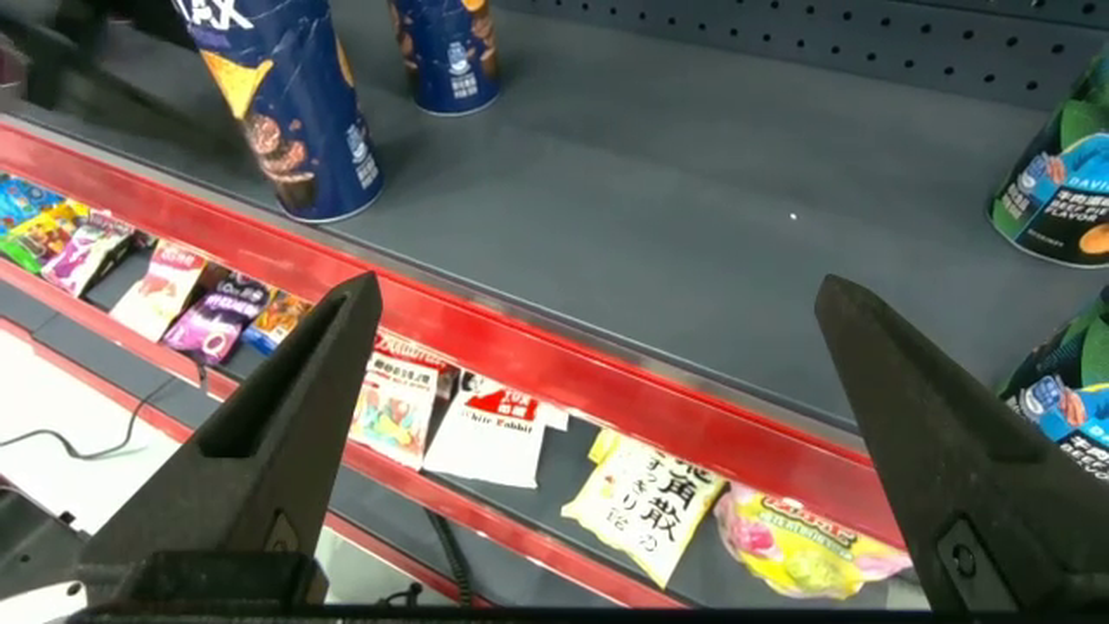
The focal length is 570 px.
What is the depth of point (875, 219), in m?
0.327
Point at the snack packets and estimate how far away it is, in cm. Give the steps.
Location: (659, 494)
Endpoints: (591, 472), (694, 533)
Span in the image = √((694 − 591)² + (533 − 472)²) = 120 px
Real span ≈ 12.6 cm
Depth = focal length × real span ÷ span in the image = 570 × 12.6 ÷ 120 = 59.9 cm
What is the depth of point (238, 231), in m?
0.359
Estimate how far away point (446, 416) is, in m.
0.696
